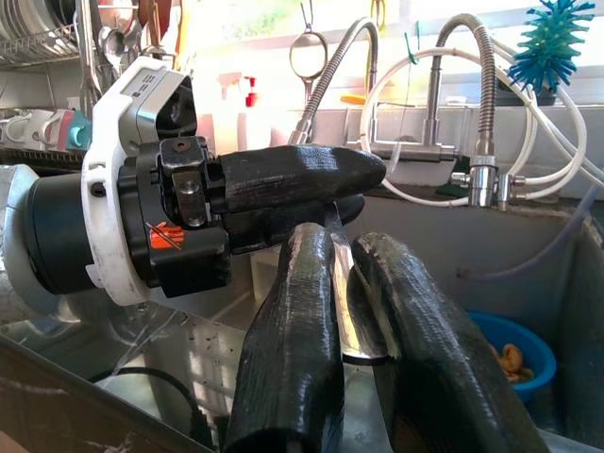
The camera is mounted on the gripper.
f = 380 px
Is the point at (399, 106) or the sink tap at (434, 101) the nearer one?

the sink tap at (434, 101)

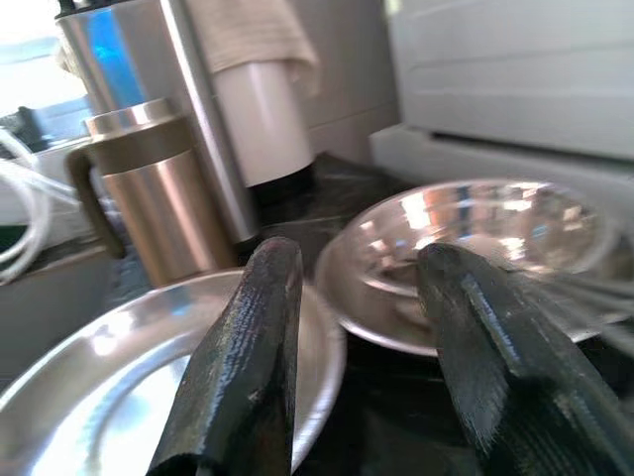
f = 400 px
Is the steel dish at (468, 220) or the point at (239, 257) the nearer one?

the steel dish at (468, 220)

